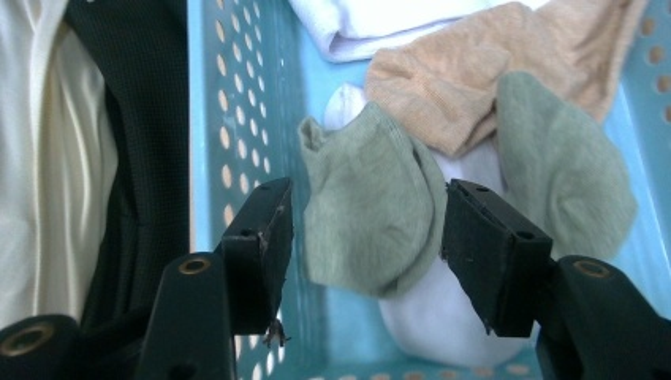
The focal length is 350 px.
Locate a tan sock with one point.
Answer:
(507, 64)

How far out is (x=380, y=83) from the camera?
181 mm

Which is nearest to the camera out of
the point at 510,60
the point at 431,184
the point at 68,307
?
the point at 431,184

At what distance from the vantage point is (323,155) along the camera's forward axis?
0.15m

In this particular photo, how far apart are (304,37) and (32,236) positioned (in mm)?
189

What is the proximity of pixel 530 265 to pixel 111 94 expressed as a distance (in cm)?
26.1

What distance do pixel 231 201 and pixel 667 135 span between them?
0.20 m

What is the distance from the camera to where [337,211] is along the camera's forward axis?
15.7cm

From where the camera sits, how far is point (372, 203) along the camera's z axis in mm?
145

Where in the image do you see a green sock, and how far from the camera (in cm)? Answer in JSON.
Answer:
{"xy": [367, 214], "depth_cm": 14.6}

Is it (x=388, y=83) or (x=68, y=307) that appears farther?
(x=68, y=307)

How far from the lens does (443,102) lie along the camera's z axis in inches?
6.66

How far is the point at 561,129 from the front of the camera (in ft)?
0.49

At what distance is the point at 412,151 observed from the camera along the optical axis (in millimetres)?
137

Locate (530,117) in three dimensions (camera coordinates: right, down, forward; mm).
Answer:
(78, -28, 136)

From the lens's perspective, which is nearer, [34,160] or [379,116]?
[379,116]

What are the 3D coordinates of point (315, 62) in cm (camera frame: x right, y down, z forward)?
(-1.1, -7.5, 20.3)

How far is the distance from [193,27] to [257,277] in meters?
0.10

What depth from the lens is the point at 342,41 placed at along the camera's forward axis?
0.635 feet
